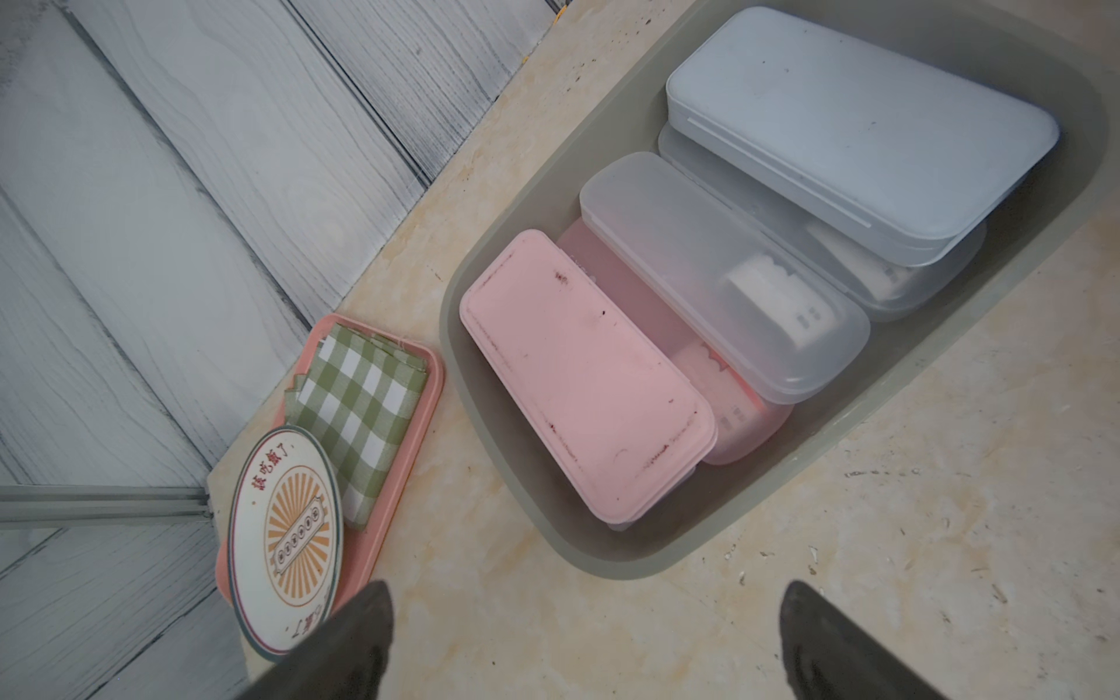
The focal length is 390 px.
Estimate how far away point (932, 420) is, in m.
0.215
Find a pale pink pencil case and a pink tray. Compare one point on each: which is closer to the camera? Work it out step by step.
Pale pink pencil case: pixel (624, 424), depth ≈ 23.1 cm
Pink tray: pixel (363, 543), depth ≈ 35.0 cm
Comparison: 23.1 < 35.0
Answer: pale pink pencil case
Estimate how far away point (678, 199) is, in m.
0.292
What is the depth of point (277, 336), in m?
0.475
